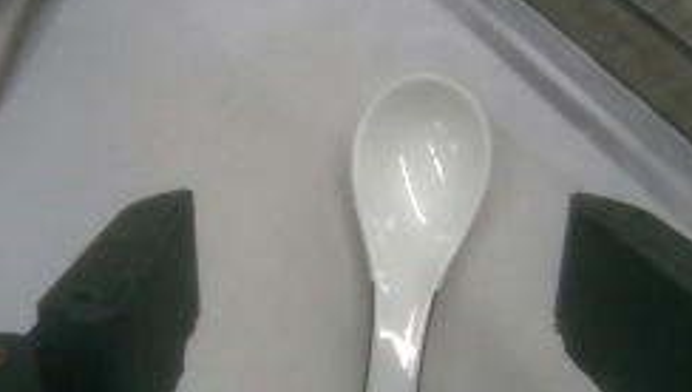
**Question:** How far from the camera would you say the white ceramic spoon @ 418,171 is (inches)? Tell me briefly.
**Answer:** The white ceramic spoon @ 418,171 lies at roughly 7.6 inches from the camera.

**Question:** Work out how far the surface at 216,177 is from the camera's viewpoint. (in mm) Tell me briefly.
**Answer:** The surface at 216,177 appears at a camera distance of 208 millimetres.

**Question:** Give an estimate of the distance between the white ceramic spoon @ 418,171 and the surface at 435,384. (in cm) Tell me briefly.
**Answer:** The distance separating the white ceramic spoon @ 418,171 and the surface at 435,384 is roughly 6.3 centimetres.

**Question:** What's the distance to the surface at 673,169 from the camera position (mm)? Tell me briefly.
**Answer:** The distance from the camera to the surface at 673,169 is 205 millimetres.

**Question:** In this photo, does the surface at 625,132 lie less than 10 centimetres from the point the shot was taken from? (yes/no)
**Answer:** No

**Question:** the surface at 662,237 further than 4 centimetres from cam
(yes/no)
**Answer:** Yes

